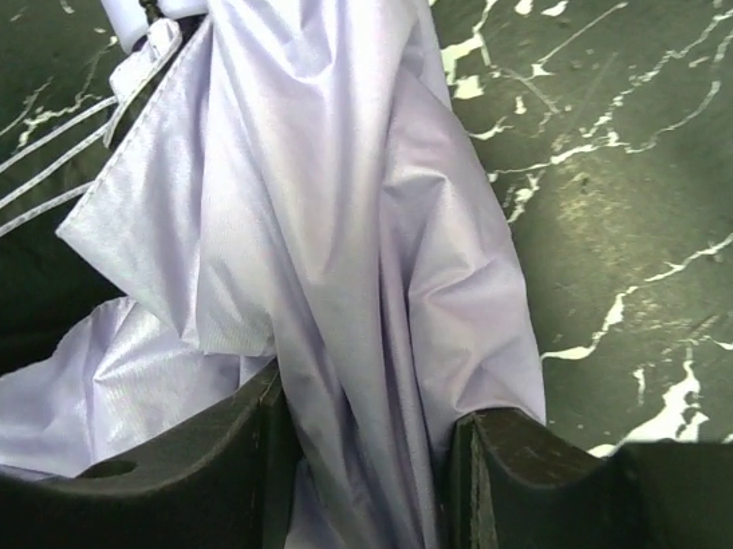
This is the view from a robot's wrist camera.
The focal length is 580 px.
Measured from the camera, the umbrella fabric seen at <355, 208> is 10.8 cm away.
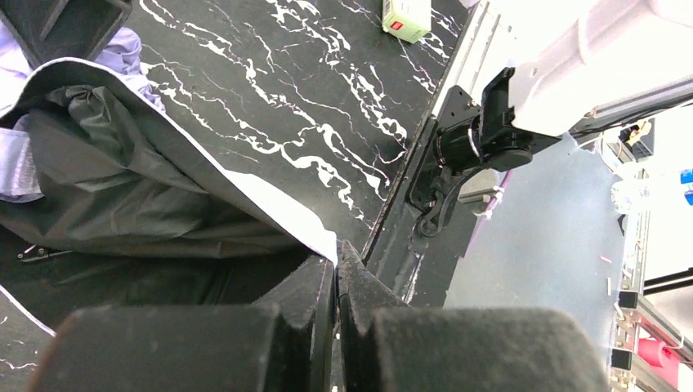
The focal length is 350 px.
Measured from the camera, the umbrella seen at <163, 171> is 16.1 cm away.
